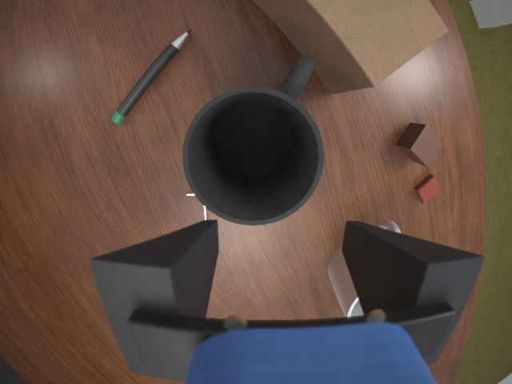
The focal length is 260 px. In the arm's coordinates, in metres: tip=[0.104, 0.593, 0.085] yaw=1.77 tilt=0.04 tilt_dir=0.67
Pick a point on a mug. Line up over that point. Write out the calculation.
Mug: at (255, 152)
Where the gripper would land: (269, 176)
Error right in the image ≈ -0.014 m
Error up in the image ≈ 0.023 m
Image right, in the arm's axes = (cos(yaw), sin(yaw)) = (cos(1.77), sin(1.77)) = (-0.198, 0.980)
Image up, in the arm's axes = (-sin(yaw), cos(yaw)) = (-0.980, -0.198)
Move = error right · image right + error up · image up = -0.014 · (-0.198, 0.980) + 0.023 · (-0.980, -0.198) = (-0.020, -0.018) m
Goal = tip + move = (0.104, 0.593) + (-0.020, -0.018) = (0.084, 0.575) m
Distance to move = √((-0.020)² + (-0.018)²) = 0.027 m
Lined up before the move (within 0.02 m)? 0.027 ≥ 0.02, so no
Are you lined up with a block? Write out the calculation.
Block: at (419, 144)
Where the gripper would land: (269, 176)
Error right in the image ≈ 0.140 m
Error up in the image ≈ 0.042 m
Image right, in the arm's axes = (cos(yaw), sin(yaw)) = (cos(1.77), sin(1.77)) = (-0.198, 0.980)
Image up, in the arm's axes = (-sin(yaw), cos(yaw)) = (-0.980, -0.198)
Move = error right · image right + error up · image up = 0.140 · (-0.198, 0.980) + 0.042 · (-0.980, -0.198) = (-0.069, 0.129) m
Goal = tip + move = (0.104, 0.593) + (-0.069, 0.129) = (0.035, 0.722) m
Distance to move = √((-0.069)² + 0.129²) = 0.146 m
Lined up (within 0.02 m)? 0.146 ≥ 0.02, so no
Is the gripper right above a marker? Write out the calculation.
Marker: at (148, 78)
Where the gripper would land: (269, 176)
Error right in the image ≈ -0.112 m
Error up in the image ≈ 0.095 m
Image right, in the arm's axes = (cos(yaw), sin(yaw)) = (cos(1.77), sin(1.77)) = (-0.198, 0.980)
Image up, in the arm's axes = (-sin(yaw), cos(yaw)) = (-0.980, -0.198)
Move = error right · image right + error up · image up = -0.112 · (-0.198, 0.980) + 0.095 · (-0.980, -0.198) = (-0.071, -0.129) m
Goal = tip + move = (0.104, 0.593) + (-0.071, -0.129) = (0.033, 0.464) m
Distance to move = √((-0.071)² + (-0.129)²) = 0.147 m
Lined up (within 0.02 m)? 0.147 ≥ 0.02, so no
